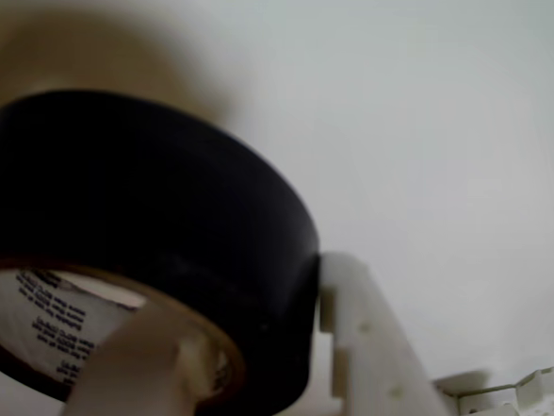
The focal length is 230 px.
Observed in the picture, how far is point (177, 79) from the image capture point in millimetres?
119

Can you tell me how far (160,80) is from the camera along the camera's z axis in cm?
12.1

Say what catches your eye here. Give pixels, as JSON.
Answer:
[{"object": "black tape roll", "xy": [145, 195]}]

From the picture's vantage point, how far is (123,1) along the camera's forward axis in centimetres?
9.8

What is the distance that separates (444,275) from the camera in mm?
185

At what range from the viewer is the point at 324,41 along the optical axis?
0.320 ft

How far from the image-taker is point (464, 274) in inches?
7.12
